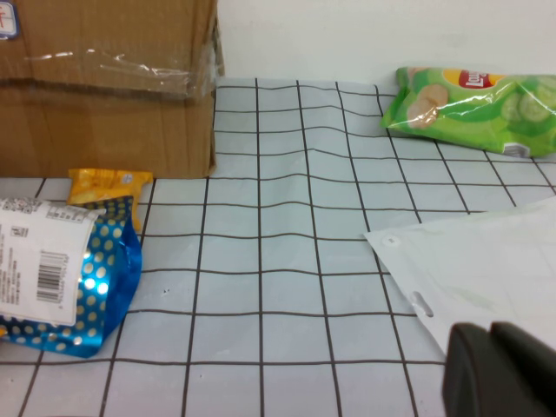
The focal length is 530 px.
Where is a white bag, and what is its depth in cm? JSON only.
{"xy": [487, 261], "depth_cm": 45.6}
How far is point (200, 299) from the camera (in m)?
0.39
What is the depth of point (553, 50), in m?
0.62
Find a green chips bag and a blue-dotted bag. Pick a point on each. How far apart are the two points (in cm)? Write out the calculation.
Green chips bag: pixel (473, 109), depth ≈ 55.4 cm
Blue-dotted bag: pixel (61, 277), depth ≈ 33.9 cm
Difference in the image plane ≈ 37.5 cm
Depth difference = 55.4 − 33.9 = 21.5 cm
Total distance = √(difference in the image plane² + depth difference²) = √(37.5² + 21.5²) = 43.2 cm
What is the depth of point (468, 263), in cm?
45.2
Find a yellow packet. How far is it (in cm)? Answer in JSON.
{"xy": [109, 185], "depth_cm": 44.8}
